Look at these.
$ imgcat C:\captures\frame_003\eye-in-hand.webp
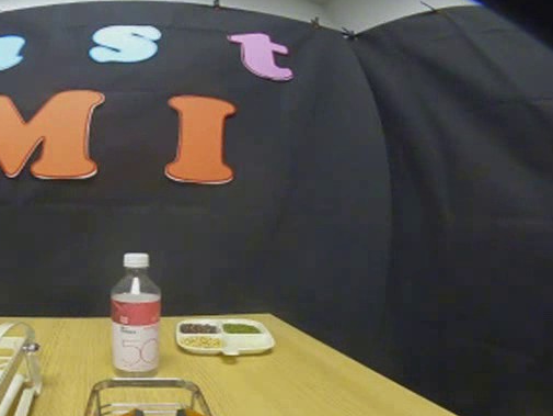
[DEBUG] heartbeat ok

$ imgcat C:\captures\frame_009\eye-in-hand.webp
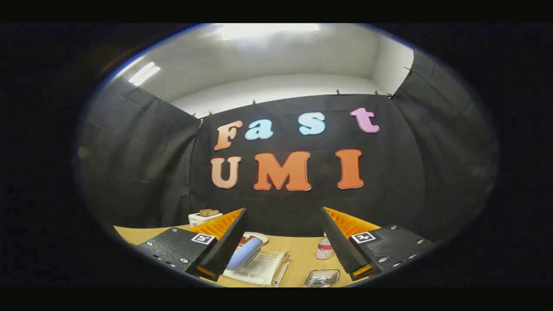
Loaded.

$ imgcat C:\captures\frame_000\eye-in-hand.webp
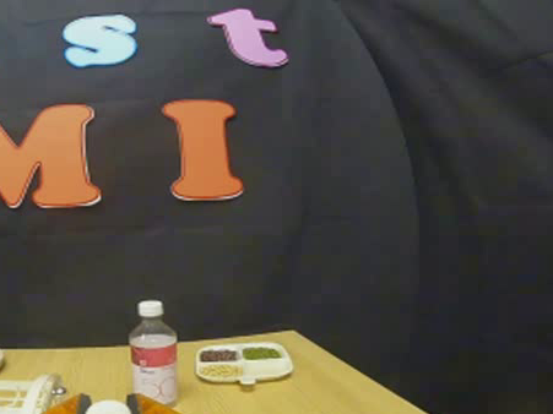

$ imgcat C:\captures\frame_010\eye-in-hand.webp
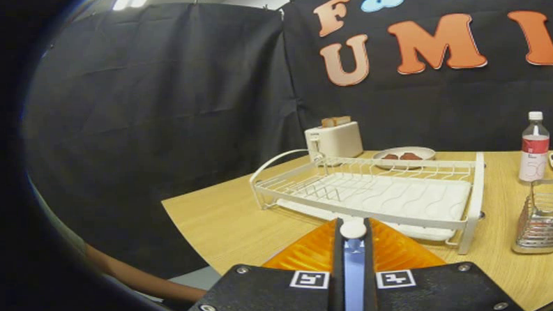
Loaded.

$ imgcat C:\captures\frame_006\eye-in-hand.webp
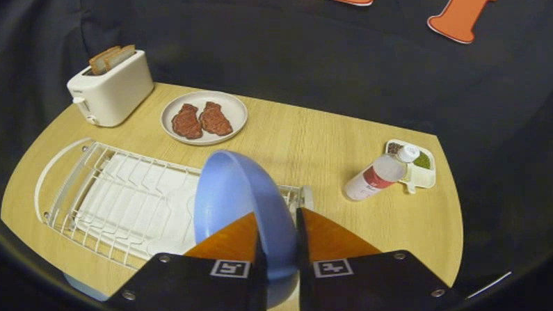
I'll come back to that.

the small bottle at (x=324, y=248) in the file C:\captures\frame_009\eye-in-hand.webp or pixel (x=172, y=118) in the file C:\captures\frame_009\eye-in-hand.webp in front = The small bottle at (x=324, y=248) in the file C:\captures\frame_009\eye-in-hand.webp
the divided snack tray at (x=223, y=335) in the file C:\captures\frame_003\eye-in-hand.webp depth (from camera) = 22 inches
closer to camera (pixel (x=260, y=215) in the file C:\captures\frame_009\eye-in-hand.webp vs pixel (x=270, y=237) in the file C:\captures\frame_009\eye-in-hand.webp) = Pixel (x=270, y=237) in the file C:\captures\frame_009\eye-in-hand.webp
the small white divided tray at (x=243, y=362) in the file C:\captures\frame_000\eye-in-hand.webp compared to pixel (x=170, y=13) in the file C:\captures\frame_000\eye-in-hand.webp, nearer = The small white divided tray at (x=243, y=362) in the file C:\captures\frame_000\eye-in-hand.webp
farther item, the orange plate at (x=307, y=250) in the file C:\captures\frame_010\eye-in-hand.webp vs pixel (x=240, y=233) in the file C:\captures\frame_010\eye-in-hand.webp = Pixel (x=240, y=233) in the file C:\captures\frame_010\eye-in-hand.webp
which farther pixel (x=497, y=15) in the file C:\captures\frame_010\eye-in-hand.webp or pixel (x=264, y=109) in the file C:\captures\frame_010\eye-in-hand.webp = Pixel (x=264, y=109) in the file C:\captures\frame_010\eye-in-hand.webp
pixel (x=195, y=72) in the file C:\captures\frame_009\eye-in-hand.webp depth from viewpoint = 48 inches
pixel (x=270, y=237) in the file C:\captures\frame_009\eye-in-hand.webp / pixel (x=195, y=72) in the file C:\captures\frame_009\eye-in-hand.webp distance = 84 inches
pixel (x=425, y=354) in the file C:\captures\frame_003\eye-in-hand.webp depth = 32 inches
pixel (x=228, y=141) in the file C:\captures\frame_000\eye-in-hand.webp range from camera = 34 inches
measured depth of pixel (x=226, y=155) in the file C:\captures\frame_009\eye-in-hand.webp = 38 inches
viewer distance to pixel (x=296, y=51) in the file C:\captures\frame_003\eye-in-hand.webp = 38 inches
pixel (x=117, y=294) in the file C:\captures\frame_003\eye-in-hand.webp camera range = 15 inches
